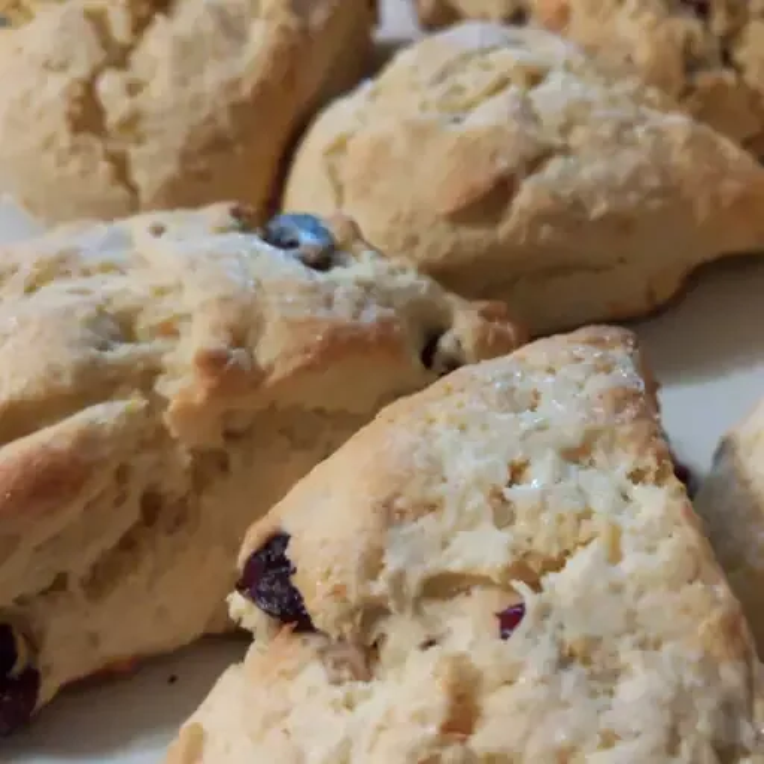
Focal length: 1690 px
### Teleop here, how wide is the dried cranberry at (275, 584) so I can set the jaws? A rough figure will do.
Approx. 7 millimeters.

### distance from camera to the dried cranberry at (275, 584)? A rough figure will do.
Approx. 226 millimeters.

